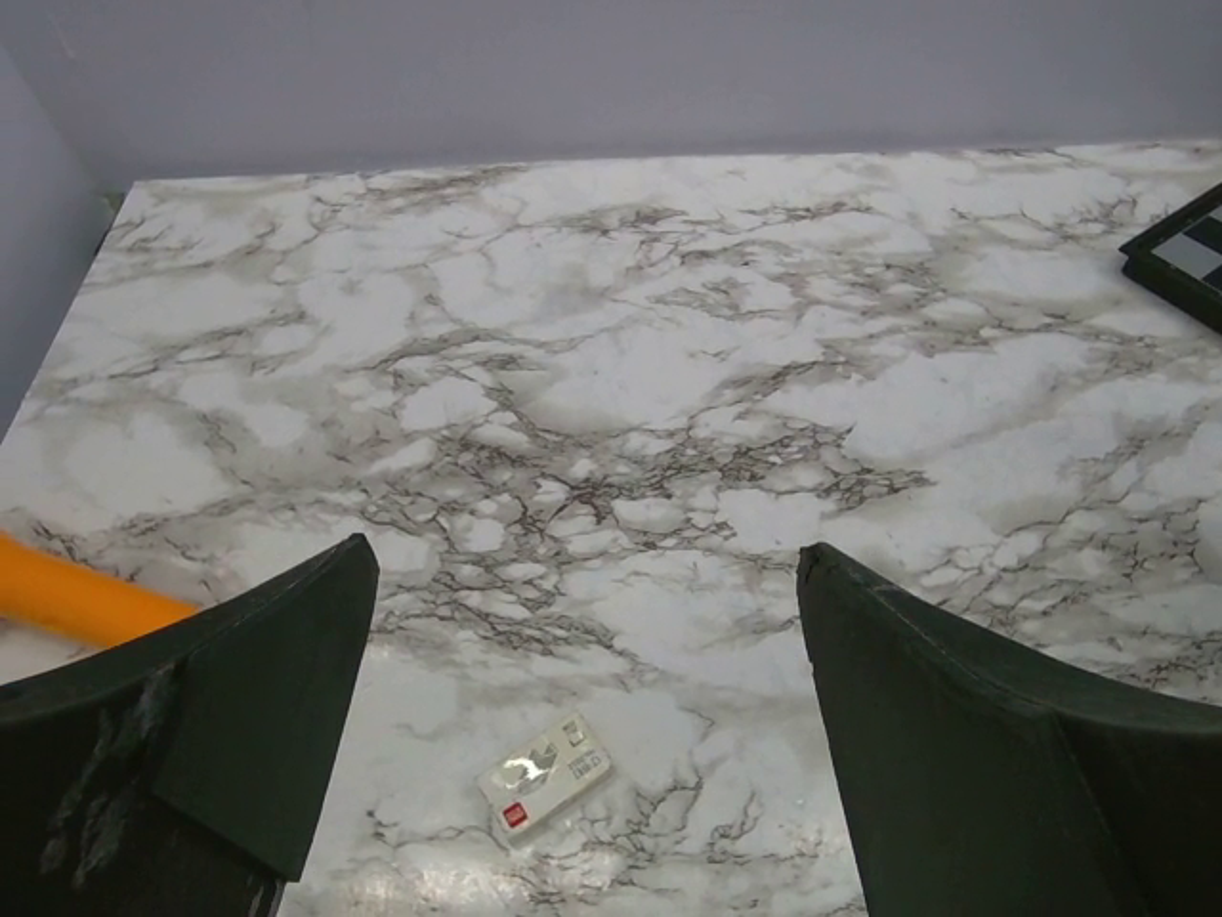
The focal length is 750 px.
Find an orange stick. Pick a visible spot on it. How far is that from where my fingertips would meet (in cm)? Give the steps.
Where the fingertips would meet: pixel (584, 562), depth ~ 14.9 cm
Orange stick: pixel (77, 593), depth ~ 34.9 cm
Forward = object depth - fingertip depth = 34.9 - 14.9 = 20.0 cm
Right of the fingertips ~ -24.8 cm
Down from the fingertips ~ 4.0 cm
Total distance = sqrt(forward**2 + right**2 + down**2) = sqrt(20.0**2 + (-24.8)**2 + 4.0**2) = 32.1 cm
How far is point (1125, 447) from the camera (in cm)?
44.0
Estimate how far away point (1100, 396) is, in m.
0.463
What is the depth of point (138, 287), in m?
0.522
